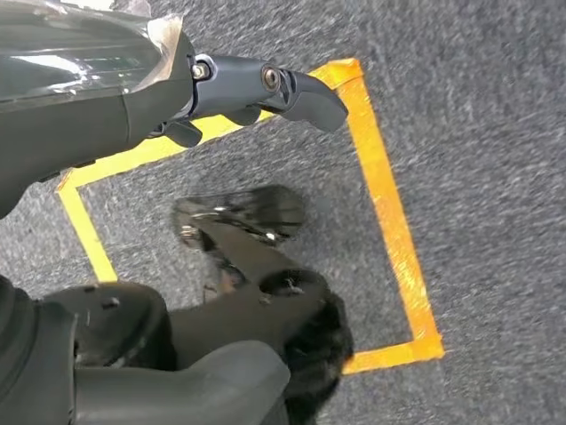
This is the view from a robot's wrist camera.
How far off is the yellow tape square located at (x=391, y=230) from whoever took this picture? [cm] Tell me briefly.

The yellow tape square located at (x=391, y=230) has a depth from the camera of 33.9 cm.

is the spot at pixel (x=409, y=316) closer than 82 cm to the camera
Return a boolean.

true

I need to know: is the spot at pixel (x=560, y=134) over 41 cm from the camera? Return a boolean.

false

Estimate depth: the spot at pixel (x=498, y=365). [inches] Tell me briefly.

From where the picture was taken, the spot at pixel (x=498, y=365) is about 15.3 in away.

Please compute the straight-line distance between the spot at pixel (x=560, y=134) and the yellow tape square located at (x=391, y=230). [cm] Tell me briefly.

Straight-line distance, the spot at pixel (x=560, y=134) to the yellow tape square located at (x=391, y=230): 14.3 cm.

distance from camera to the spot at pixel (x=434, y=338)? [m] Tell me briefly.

The camera sees the spot at pixel (x=434, y=338) at a depth of 0.378 m.

